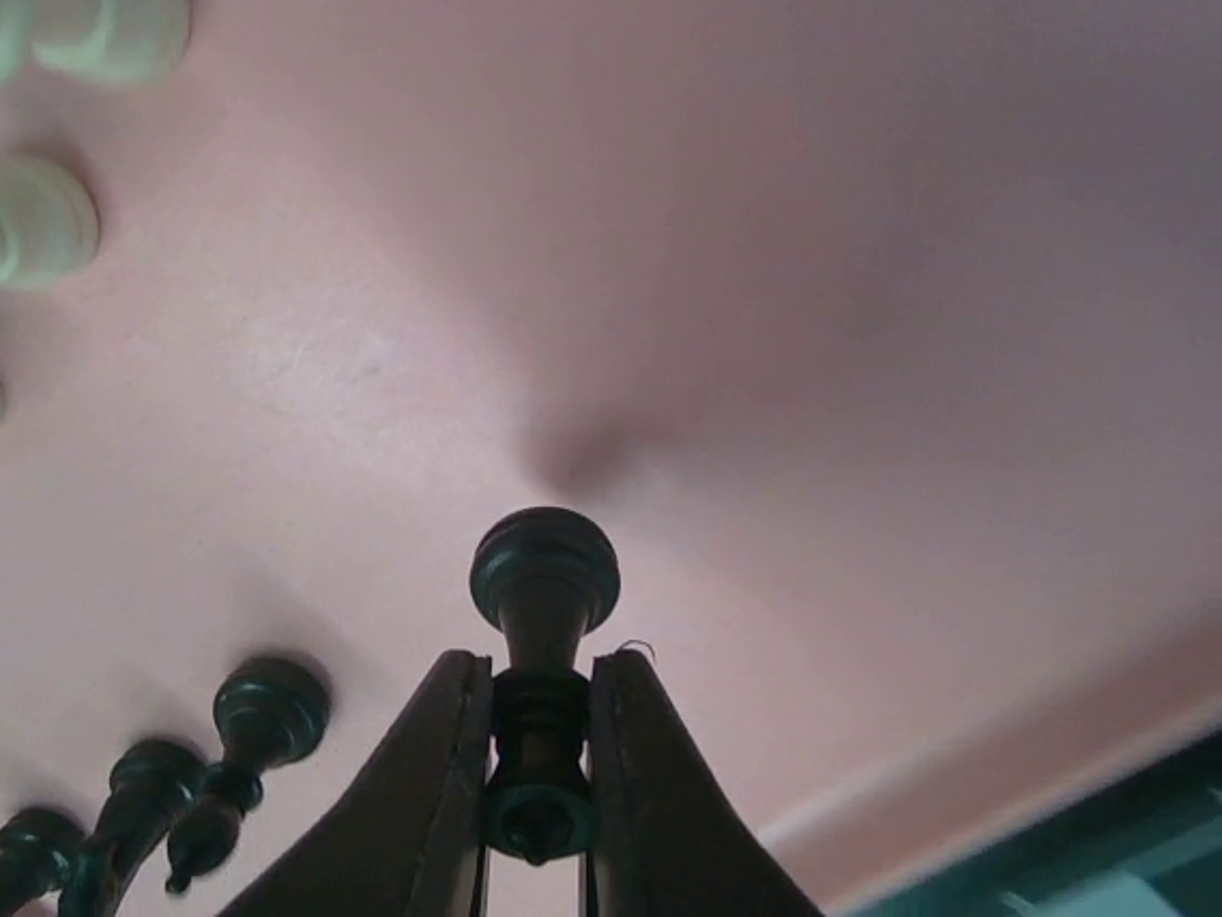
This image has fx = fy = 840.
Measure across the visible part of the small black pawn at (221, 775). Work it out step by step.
Real size ~ 3.2 cm
Edge pixels: (168, 842), (306, 670)
Size in the image = sqrt((306 - 168)**2 + (842 - 670)**2) = 221 px
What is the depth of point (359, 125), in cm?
10.7
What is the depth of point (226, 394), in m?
0.124
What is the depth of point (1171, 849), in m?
0.118
